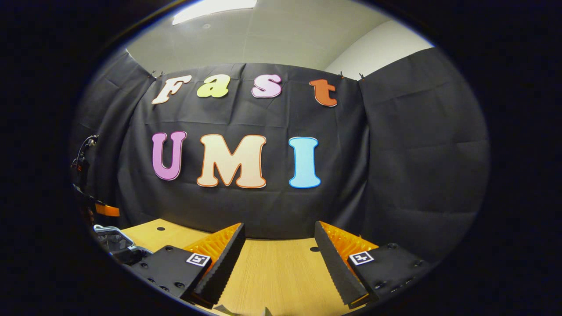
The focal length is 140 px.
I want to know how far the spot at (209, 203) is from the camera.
Roughly 24.6 inches.
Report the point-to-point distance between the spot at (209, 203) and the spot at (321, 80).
Roughly 46.7 inches.
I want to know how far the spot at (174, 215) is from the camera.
Roughly 22.6 inches.
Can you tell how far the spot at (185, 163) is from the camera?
Roughly 24.7 inches.
